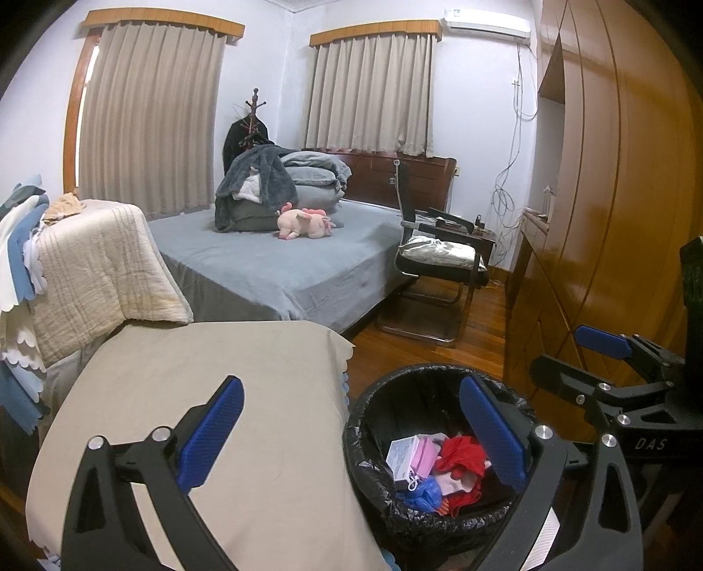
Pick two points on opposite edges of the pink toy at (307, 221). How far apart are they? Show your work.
Actual span: about 28.2 cm
Endpoints: (277, 221), (330, 221)
Span in the image = 330 - 277 = 53 px
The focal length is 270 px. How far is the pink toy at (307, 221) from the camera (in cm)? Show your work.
Depth = focal length * actual span / span in the image = 270 * 28.2 / 53 = 143.7 cm
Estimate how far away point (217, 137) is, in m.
2.23
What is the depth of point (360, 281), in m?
1.26
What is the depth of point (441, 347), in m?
1.41
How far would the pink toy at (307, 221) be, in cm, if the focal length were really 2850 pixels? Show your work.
Depth = focal length * actual span / span in the image = 2850 * 28.2 / 53 = 1516.4 cm
